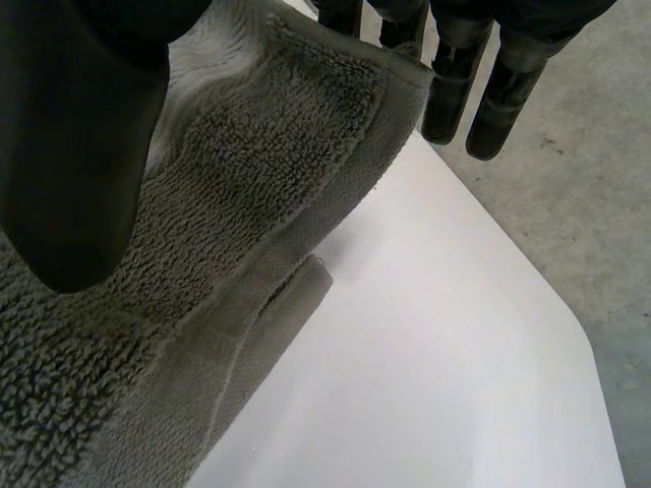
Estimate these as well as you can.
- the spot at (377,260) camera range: 27 cm.
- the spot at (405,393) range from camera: 22 cm.
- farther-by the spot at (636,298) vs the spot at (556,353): 9 cm.
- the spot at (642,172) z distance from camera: 45 cm.
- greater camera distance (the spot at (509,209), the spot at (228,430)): The spot at (509,209).
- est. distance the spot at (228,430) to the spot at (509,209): 48 cm.
